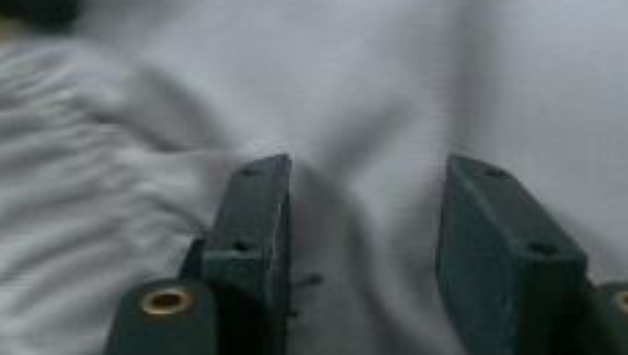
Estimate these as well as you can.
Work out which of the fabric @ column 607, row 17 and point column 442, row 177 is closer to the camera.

Point column 442, row 177

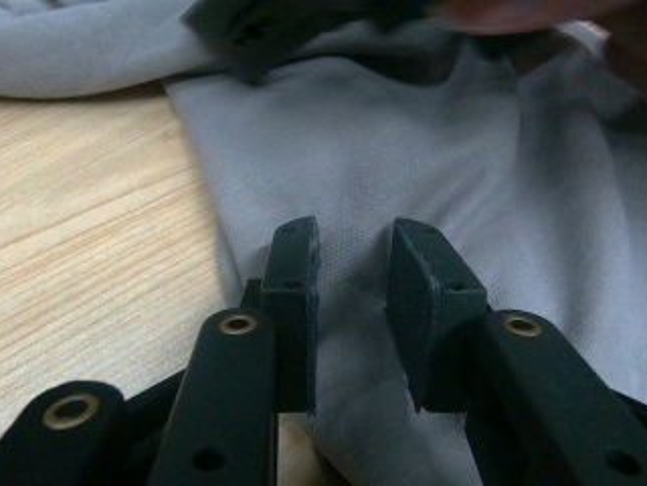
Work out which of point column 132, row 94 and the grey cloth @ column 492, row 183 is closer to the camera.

The grey cloth @ column 492, row 183

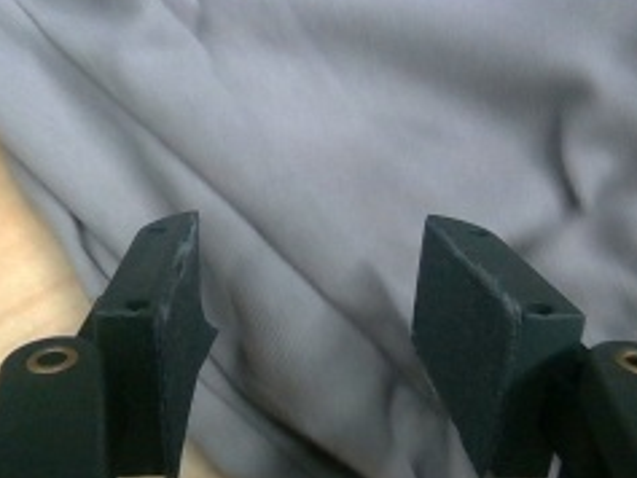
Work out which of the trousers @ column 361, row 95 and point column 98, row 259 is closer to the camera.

Point column 98, row 259

